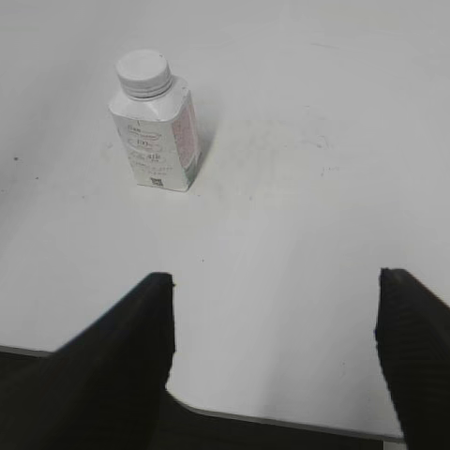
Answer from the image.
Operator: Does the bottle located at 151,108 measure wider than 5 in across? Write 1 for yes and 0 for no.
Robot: 0
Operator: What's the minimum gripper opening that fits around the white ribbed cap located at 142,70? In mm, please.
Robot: 38 mm.
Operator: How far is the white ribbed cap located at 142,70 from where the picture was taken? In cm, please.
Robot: 35 cm.
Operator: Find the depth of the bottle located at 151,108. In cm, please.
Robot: 36 cm.
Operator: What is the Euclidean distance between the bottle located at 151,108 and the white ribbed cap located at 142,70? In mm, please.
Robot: 28 mm.
